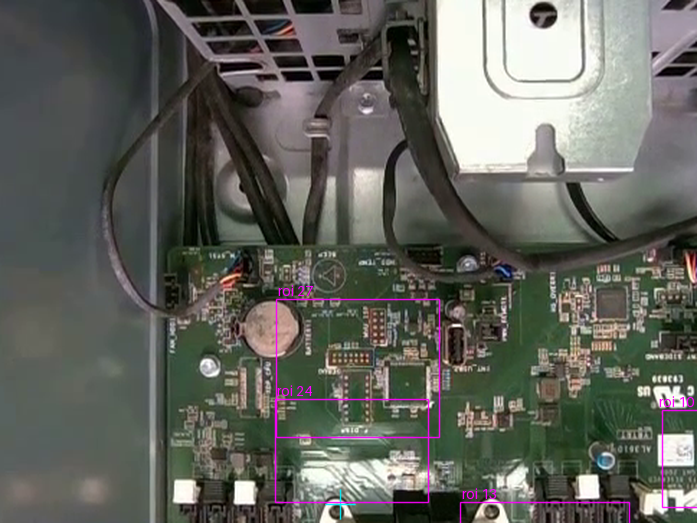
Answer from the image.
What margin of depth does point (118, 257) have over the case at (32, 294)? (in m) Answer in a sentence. The front-to-back separation from the case at (32, 294) back to point (118, 257) is 0.034 m.
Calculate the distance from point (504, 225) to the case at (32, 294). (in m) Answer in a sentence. A string stretched from point (504, 225) to the case at (32, 294) would measure 0.158 m.
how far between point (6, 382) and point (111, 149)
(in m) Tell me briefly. From point (6, 382) to point (111, 149) it is 0.080 m.
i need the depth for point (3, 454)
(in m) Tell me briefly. The camera depth at point (3, 454) is 0.131 m.
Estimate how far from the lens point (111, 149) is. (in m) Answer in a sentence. From the viewpoint of this photo, point (111, 149) is 0.182 m away.
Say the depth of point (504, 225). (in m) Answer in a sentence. In this image, the depth of point (504, 225) is roughly 0.218 m.
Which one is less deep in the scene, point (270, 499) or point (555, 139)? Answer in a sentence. Of point (270, 499) and point (555, 139), the lower depth value goes to point (555, 139).
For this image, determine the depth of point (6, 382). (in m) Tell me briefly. Looking through the camera, point (6, 382) is about 0.132 m away.
